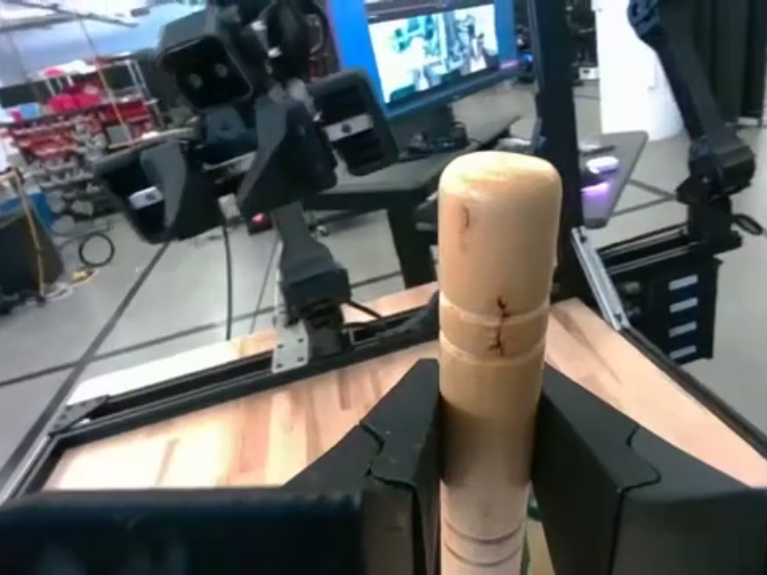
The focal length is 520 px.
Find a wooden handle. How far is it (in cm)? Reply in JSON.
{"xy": [500, 190], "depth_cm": 7.0}
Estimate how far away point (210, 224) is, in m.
0.317
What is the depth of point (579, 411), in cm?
8.0
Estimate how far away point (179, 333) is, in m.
2.866
